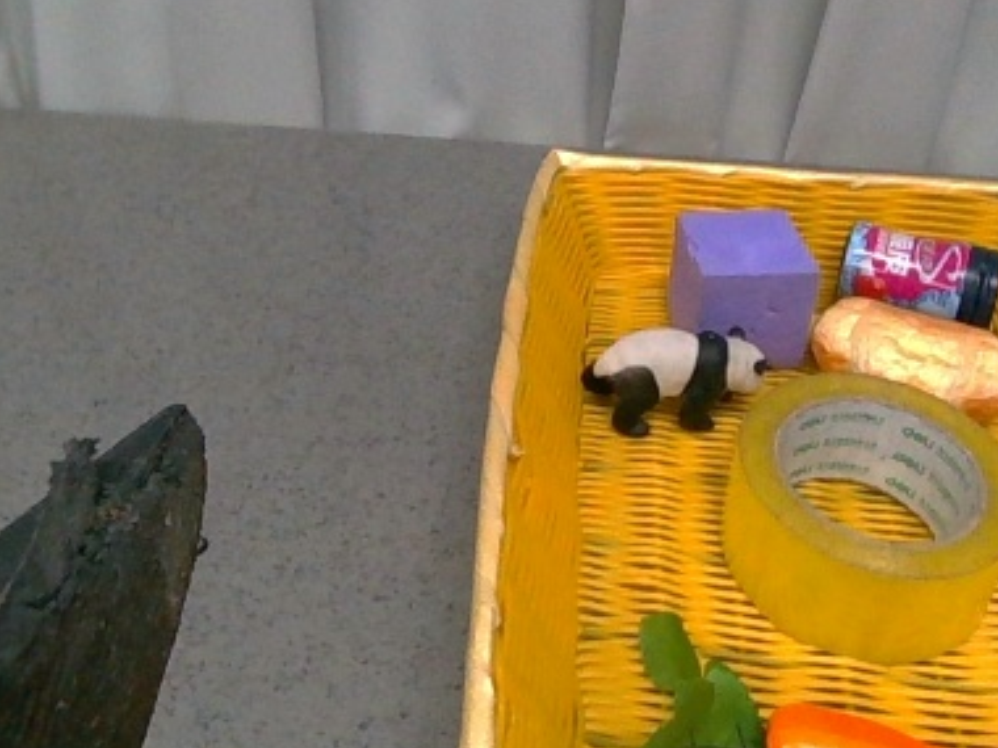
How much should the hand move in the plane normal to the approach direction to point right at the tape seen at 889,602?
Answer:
right: 4.6in / down: 8.9in
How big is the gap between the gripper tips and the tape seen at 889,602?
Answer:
roughly 12.3in
